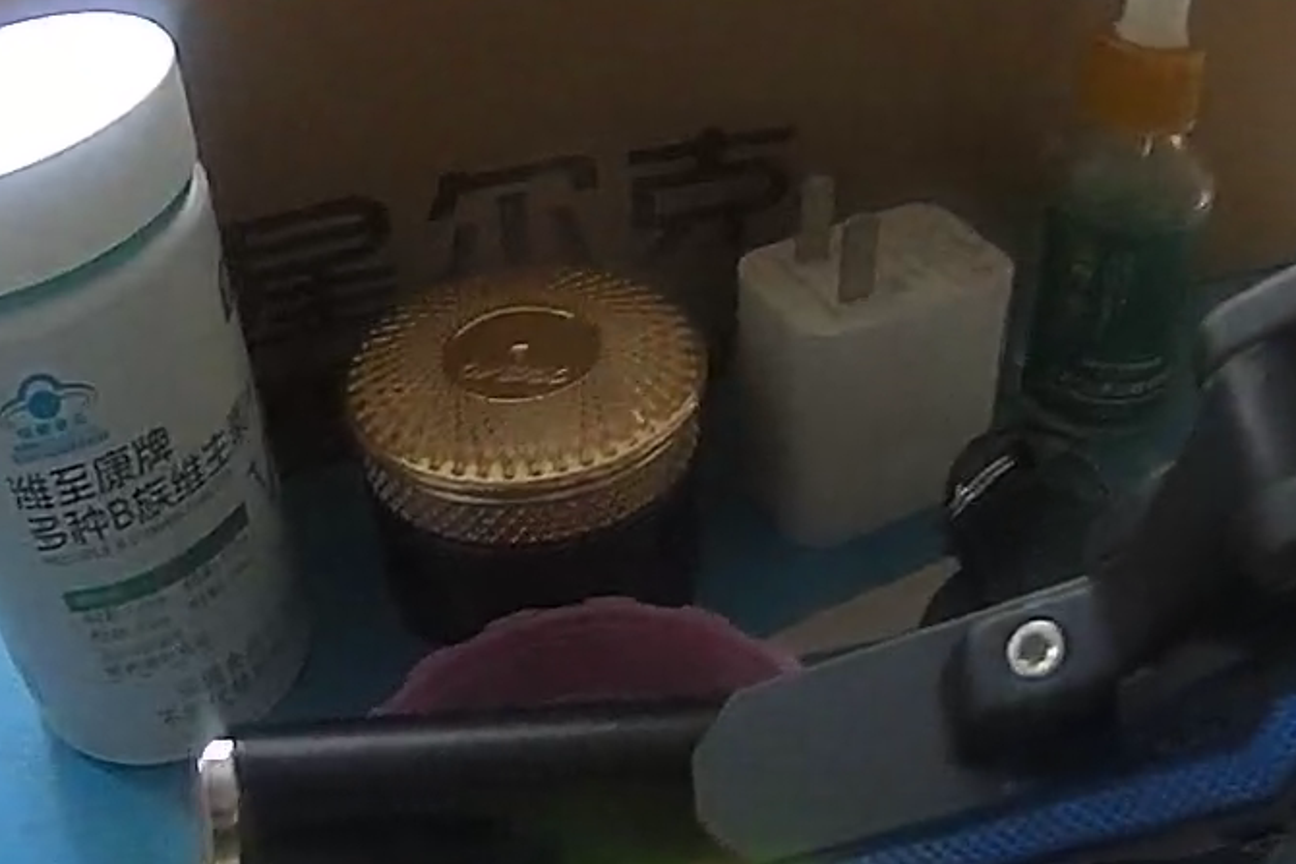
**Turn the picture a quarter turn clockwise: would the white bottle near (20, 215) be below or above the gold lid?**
above

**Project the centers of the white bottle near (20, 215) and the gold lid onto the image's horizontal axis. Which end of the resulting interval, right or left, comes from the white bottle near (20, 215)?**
left

